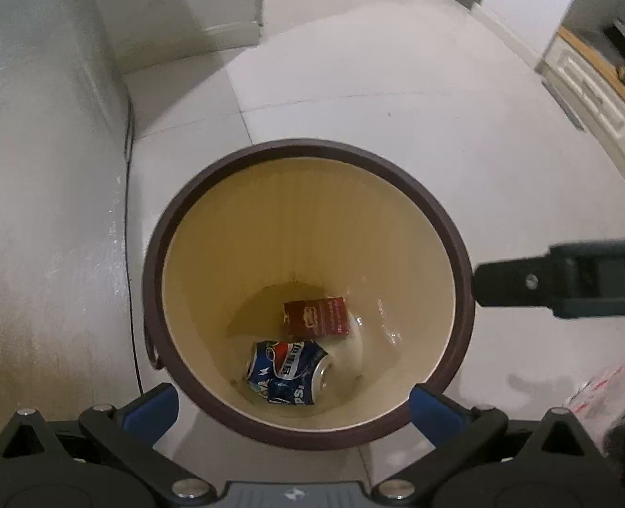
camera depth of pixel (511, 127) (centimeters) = 79.4
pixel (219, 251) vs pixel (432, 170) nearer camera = pixel (219, 251)
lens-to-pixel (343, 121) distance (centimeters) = 69.3
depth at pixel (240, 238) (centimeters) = 34.2
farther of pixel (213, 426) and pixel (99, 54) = pixel (99, 54)
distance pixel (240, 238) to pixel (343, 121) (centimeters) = 45.8
